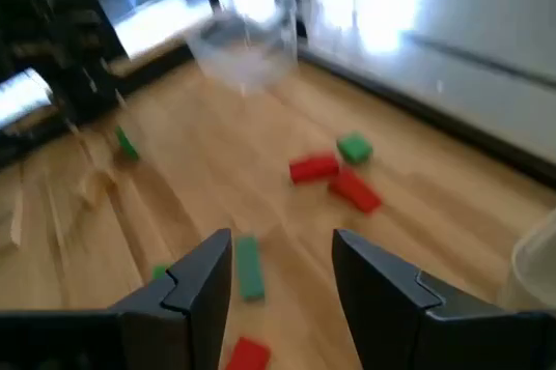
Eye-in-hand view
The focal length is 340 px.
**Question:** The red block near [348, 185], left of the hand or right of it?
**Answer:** Right.

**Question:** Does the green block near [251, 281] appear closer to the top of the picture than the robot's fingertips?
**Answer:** No.

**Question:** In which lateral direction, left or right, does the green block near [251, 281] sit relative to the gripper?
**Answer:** Left.

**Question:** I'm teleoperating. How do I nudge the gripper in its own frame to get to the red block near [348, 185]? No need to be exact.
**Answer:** Right: 0.10 m / down: 0.09 m / forward: 0.28 m.

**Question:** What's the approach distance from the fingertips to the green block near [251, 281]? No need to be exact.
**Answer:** 0.20 m.

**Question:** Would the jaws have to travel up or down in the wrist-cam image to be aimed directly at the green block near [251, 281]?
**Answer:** Down.

